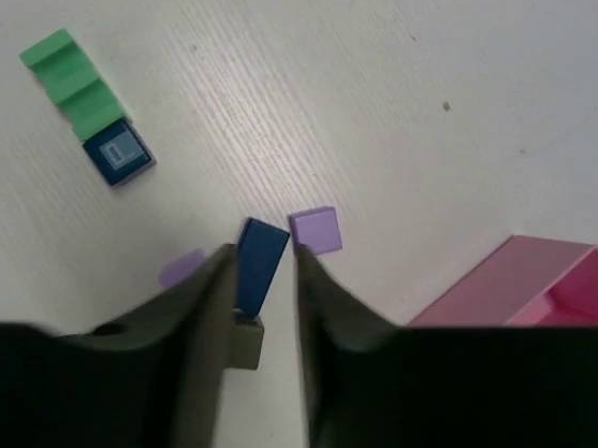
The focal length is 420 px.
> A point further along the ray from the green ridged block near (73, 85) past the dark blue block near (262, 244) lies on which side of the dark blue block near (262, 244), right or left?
right
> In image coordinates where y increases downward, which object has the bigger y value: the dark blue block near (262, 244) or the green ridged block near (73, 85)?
the dark blue block
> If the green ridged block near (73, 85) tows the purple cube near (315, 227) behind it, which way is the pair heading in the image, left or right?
left
